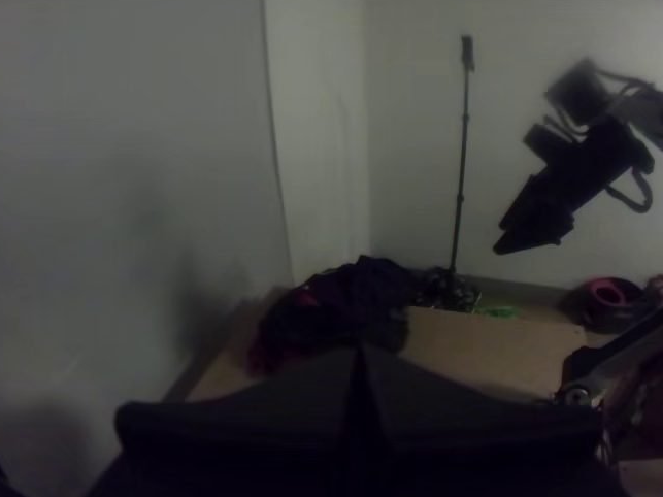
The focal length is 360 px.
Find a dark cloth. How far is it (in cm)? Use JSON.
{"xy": [342, 311], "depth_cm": 62.2}
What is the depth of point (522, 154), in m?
1.638
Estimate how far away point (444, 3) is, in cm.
134.2
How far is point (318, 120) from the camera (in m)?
1.263
